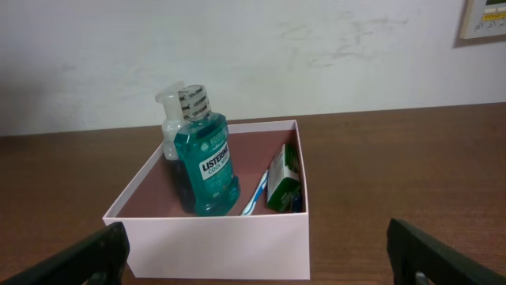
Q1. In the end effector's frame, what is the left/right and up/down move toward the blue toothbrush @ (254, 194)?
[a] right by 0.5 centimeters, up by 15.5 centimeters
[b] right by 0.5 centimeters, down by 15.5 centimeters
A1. [b] right by 0.5 centimeters, down by 15.5 centimeters

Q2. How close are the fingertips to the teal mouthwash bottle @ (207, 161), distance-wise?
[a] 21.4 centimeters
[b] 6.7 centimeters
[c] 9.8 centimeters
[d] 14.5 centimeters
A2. [a] 21.4 centimeters

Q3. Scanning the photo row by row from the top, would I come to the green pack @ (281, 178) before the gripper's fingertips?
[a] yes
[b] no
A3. [a] yes

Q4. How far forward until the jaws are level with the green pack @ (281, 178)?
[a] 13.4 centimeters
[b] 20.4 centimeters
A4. [b] 20.4 centimeters

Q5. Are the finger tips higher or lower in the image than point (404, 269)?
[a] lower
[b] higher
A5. [b] higher

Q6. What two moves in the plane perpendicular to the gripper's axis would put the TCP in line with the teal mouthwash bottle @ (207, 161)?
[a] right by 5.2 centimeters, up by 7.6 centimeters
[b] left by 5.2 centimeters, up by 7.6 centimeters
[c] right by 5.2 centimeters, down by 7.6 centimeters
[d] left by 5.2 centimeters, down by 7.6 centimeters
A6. [d] left by 5.2 centimeters, down by 7.6 centimeters

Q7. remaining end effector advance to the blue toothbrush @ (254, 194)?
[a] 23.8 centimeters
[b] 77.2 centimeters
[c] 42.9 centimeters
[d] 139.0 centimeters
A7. [a] 23.8 centimeters

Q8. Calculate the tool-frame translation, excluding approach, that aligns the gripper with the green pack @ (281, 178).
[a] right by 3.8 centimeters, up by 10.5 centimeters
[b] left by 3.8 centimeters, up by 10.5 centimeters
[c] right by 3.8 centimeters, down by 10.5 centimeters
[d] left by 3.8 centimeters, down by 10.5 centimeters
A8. [c] right by 3.8 centimeters, down by 10.5 centimeters

